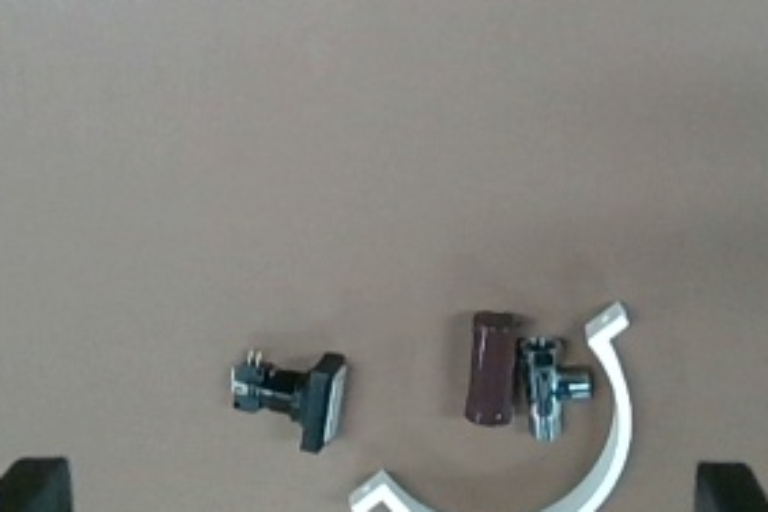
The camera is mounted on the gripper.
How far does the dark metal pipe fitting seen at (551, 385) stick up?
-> 2.0 cm
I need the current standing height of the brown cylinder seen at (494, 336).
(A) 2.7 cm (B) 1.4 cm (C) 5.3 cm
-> (A) 2.7 cm
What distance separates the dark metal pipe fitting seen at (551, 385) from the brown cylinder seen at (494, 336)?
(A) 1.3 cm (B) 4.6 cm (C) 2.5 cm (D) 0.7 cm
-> (B) 4.6 cm
